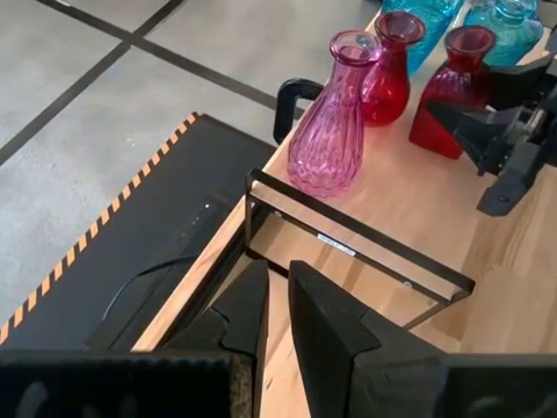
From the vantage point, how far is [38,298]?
1.24m

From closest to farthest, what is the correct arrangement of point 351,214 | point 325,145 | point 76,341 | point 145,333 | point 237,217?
point 325,145, point 351,214, point 145,333, point 237,217, point 76,341

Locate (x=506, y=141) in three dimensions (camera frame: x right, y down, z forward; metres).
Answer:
(0.171, -0.051, 0.296)

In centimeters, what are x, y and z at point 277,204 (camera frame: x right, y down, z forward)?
(-0.1, -0.4, 34.8)

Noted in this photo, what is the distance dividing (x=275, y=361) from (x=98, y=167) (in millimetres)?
1396

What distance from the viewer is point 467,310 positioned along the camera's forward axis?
46.8 centimetres

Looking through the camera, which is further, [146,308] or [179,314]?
[146,308]

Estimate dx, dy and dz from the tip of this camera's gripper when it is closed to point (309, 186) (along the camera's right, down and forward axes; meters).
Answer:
(0.026, -0.041, 0.238)

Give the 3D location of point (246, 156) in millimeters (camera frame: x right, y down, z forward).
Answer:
(-138, -223, 1589)

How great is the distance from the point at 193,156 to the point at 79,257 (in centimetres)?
60.0

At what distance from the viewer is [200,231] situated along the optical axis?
3.064 feet

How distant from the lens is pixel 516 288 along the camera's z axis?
48.5cm

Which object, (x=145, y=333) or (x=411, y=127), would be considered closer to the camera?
(x=411, y=127)

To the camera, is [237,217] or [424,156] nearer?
[424,156]

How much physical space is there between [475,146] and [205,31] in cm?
198.4

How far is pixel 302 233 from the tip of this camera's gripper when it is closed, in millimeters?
396

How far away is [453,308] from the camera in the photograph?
1.537 ft

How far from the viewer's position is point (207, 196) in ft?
4.84

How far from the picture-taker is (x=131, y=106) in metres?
1.71

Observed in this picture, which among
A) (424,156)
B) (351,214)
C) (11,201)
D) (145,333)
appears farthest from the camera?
(11,201)

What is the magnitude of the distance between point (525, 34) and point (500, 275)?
11.05 inches

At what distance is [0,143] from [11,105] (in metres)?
0.23

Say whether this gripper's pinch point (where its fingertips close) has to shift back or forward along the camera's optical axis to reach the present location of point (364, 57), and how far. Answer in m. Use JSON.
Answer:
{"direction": "forward", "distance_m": 0.136}

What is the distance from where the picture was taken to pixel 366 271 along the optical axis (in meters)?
0.48

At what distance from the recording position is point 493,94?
35.1 centimetres

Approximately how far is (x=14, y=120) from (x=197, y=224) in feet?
4.28

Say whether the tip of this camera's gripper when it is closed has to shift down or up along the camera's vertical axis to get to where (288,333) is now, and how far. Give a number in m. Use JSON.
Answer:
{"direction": "down", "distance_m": 0.126}
